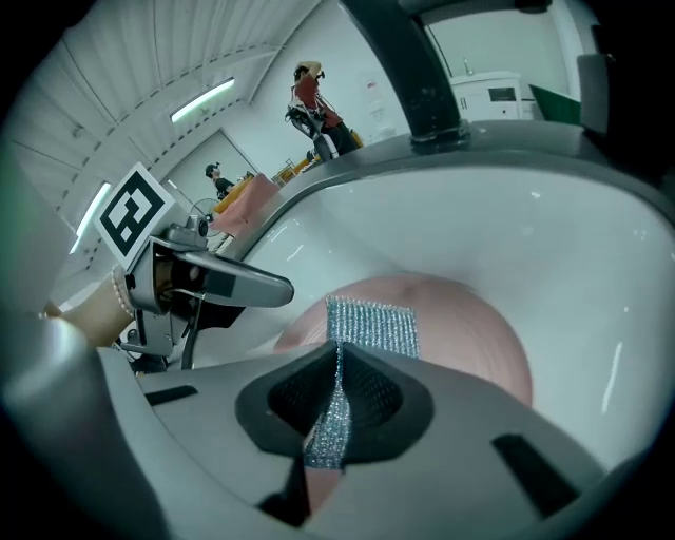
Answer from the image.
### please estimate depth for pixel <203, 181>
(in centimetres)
~280.5 cm

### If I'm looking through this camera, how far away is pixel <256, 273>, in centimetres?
~13.9 cm

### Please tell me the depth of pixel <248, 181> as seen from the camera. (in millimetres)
~965 mm

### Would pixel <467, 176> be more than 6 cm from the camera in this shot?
yep

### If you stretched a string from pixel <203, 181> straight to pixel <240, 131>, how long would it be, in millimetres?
~1533 mm

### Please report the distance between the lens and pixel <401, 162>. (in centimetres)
~12.4 cm

